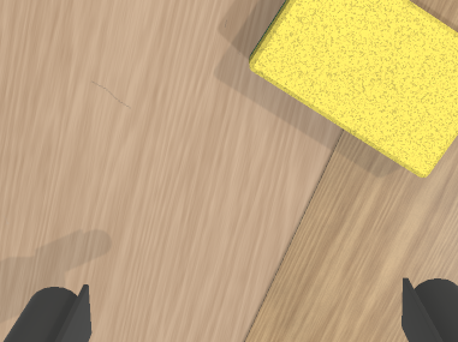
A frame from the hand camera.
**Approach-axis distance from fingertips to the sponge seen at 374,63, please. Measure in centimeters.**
14.0

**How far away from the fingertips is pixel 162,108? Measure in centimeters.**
17.3

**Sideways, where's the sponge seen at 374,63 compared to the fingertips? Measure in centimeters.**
right by 5.5

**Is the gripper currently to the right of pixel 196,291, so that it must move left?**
Yes.

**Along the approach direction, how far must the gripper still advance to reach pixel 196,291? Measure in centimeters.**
16.9

